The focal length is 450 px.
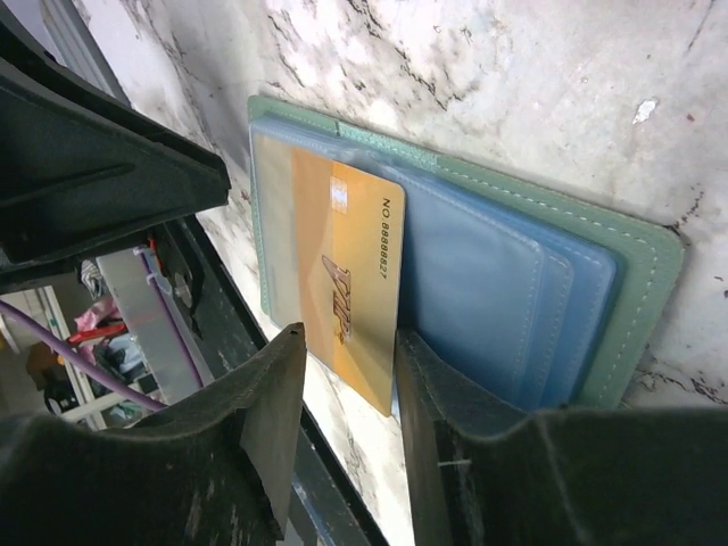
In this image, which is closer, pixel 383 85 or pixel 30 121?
pixel 383 85

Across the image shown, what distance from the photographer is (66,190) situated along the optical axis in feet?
0.532

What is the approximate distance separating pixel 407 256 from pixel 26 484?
4.13 inches

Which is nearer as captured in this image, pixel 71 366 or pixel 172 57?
pixel 172 57

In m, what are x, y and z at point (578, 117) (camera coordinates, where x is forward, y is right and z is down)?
(0.088, 0.042, -0.031)

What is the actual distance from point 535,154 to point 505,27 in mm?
27

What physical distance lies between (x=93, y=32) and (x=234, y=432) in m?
0.406

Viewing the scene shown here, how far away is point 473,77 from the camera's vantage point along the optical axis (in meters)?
0.103

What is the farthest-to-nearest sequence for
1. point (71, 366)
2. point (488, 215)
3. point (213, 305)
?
point (71, 366), point (213, 305), point (488, 215)

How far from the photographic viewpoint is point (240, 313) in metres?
0.305

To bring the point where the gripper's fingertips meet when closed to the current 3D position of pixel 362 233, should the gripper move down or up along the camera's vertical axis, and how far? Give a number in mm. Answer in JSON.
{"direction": "up", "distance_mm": 32}

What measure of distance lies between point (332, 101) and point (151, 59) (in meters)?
0.186

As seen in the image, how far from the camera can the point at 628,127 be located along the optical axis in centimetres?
8.1

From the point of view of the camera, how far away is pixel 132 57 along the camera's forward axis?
0.296 metres

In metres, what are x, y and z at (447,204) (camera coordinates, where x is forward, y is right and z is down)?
(0.110, 0.020, -0.018)

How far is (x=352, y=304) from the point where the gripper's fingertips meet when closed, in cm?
1.1

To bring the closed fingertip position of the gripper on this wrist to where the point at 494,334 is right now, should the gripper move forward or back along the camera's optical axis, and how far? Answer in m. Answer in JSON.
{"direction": "back", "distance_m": 0.037}

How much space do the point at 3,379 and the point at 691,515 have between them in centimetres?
252.7

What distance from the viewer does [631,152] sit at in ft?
0.270

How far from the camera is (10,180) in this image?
15.5cm

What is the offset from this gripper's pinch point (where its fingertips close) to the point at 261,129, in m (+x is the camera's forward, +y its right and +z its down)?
(0.013, -0.033, -0.073)

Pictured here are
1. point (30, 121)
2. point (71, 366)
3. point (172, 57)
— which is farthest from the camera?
point (71, 366)

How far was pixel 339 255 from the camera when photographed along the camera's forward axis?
150 mm

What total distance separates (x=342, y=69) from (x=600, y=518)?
13.6 centimetres

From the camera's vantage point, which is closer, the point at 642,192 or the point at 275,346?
the point at 642,192

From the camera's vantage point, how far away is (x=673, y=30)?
7.2cm

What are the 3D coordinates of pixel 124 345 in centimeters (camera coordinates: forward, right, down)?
(186.4, -102.4, 29.1)
